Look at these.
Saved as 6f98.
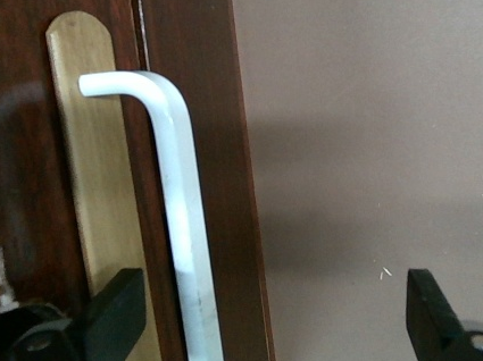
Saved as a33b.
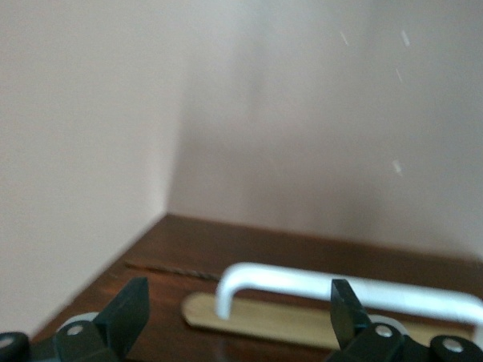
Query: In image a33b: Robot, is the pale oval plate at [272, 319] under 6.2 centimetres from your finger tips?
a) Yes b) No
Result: a)
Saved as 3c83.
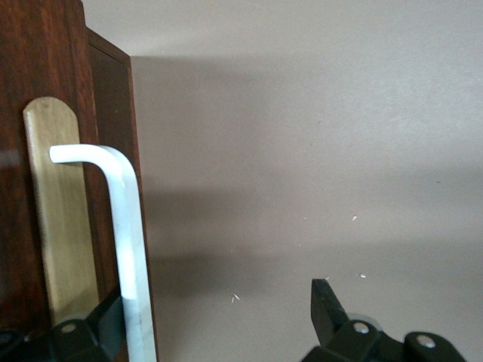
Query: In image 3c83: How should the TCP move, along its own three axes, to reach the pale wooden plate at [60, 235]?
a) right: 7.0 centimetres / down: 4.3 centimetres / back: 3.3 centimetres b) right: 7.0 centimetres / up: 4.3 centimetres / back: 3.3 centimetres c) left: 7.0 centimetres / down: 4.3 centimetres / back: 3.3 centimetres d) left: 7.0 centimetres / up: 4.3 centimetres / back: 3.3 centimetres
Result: d)
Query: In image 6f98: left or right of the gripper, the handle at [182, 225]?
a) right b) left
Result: b)
